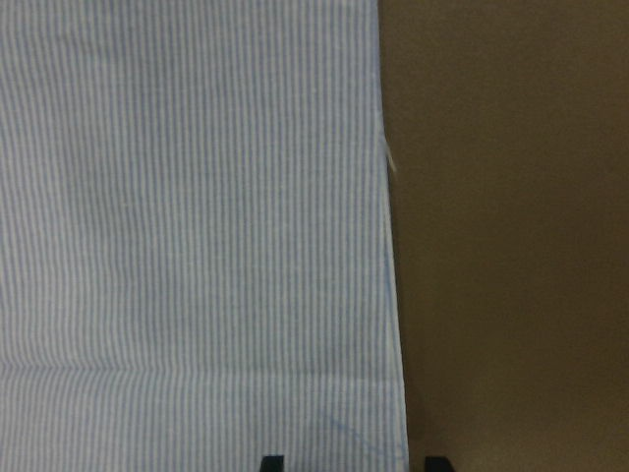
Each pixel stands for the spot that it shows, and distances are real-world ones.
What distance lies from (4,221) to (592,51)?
20.7 cm

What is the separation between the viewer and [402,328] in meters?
0.161

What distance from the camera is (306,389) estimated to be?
6.45 inches

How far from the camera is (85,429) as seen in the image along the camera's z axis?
164mm

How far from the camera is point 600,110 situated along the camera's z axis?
0.487 feet

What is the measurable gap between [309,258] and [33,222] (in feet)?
0.320

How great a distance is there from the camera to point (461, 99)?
15.1 centimetres

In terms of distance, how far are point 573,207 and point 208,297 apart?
12.9 centimetres

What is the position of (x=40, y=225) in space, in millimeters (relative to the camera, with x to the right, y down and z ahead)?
(-97, -3, 160)

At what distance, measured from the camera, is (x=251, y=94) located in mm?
152

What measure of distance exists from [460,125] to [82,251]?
5.43 inches

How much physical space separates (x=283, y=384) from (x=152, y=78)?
4.55 inches

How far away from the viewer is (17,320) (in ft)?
0.538

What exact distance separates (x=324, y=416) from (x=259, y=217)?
7.5cm

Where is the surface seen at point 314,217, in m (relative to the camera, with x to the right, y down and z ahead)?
(-0.001, -0.006, 0.156)

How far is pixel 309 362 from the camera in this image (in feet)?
0.539

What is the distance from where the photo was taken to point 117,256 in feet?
0.527

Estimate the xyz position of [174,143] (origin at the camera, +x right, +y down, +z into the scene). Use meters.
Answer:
(-0.048, -0.031, 0.156)
